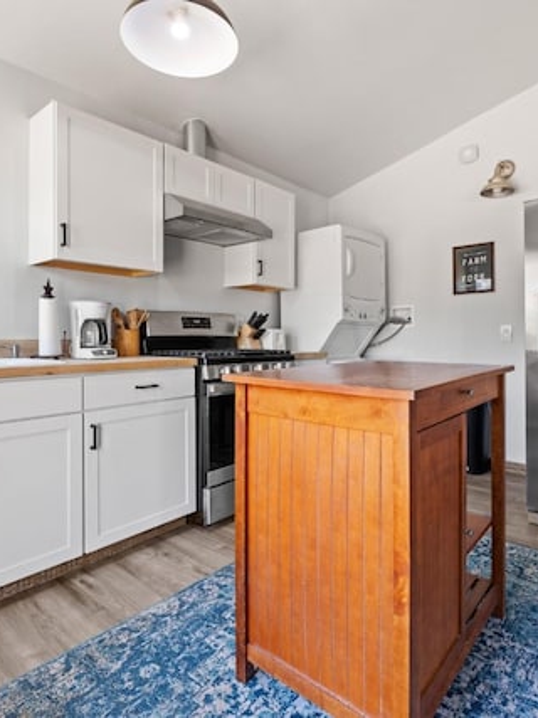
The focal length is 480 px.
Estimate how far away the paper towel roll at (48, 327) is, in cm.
244.9
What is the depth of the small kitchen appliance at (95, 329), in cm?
254.5
